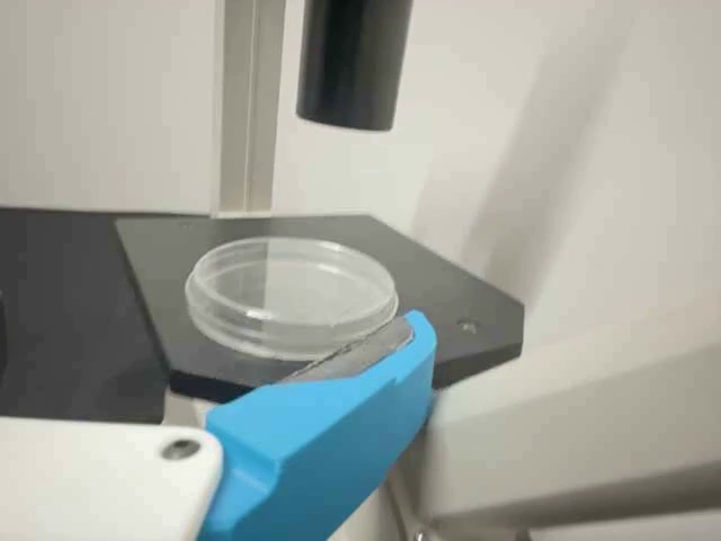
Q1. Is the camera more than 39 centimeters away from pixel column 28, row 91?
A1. Yep.

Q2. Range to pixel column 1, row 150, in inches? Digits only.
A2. 30.6

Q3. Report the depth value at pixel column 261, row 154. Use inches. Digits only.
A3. 17.3

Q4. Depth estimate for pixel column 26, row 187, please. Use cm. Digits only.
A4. 80.6

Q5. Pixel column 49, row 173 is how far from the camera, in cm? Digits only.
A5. 80.7

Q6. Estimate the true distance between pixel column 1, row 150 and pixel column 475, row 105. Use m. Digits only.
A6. 0.753

